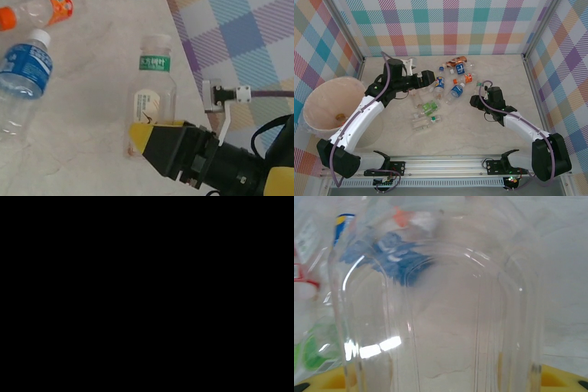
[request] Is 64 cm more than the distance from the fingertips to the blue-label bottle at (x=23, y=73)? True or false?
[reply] True.
